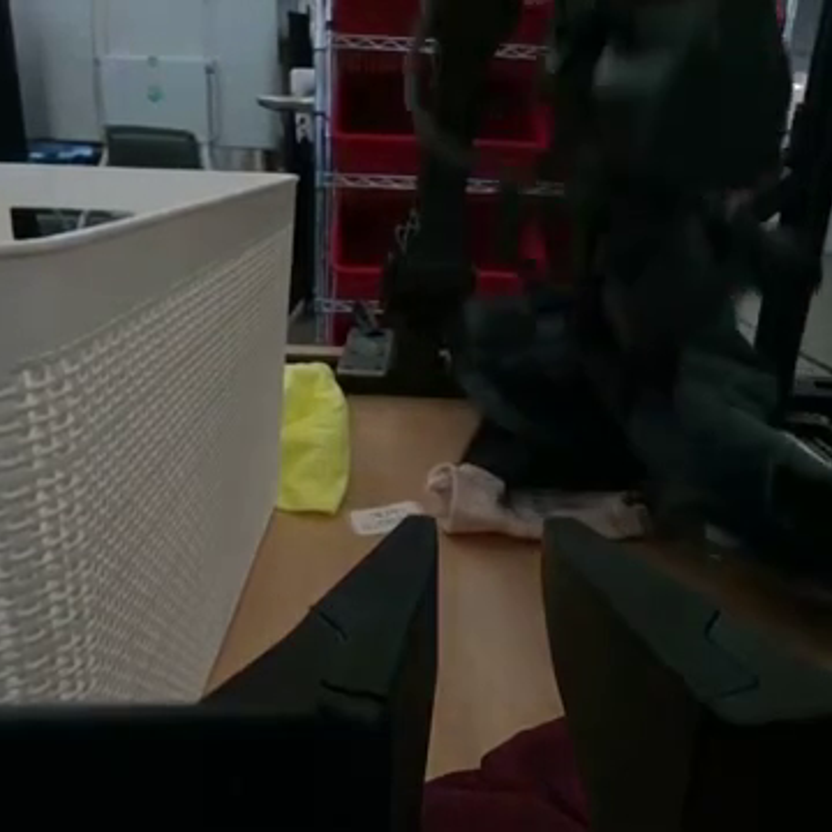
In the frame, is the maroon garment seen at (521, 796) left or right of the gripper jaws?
right

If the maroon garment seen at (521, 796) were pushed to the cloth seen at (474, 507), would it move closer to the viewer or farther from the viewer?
farther

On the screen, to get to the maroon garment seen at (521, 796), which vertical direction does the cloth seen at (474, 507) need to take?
down

